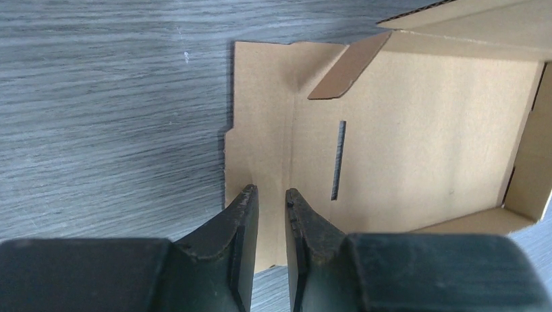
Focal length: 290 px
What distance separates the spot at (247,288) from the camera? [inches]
3.8
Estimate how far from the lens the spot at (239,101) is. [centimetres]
13.6
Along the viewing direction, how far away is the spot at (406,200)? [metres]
0.209
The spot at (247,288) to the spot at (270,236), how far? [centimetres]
7.1
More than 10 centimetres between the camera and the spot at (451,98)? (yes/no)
Yes.
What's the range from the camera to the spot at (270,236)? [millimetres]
168
